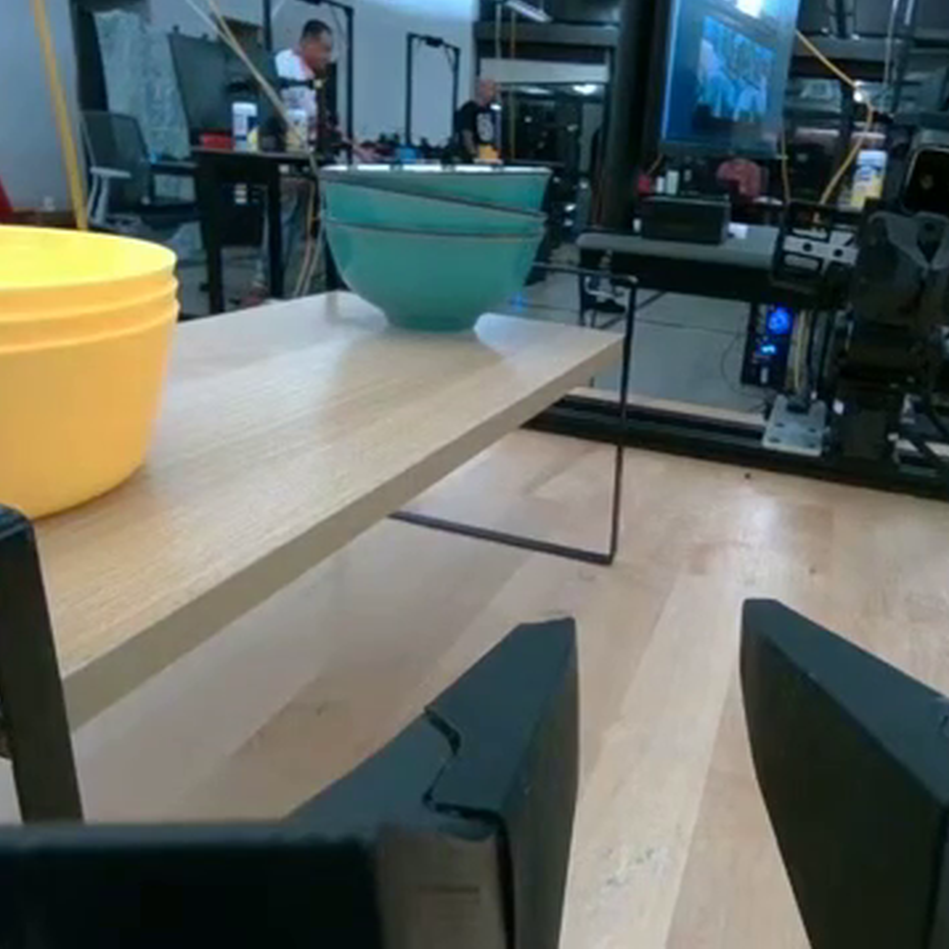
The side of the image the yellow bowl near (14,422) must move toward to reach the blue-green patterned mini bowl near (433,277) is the right.
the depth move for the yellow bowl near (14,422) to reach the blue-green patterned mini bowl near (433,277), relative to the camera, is farther
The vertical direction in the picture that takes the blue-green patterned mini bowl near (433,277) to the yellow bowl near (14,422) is down.
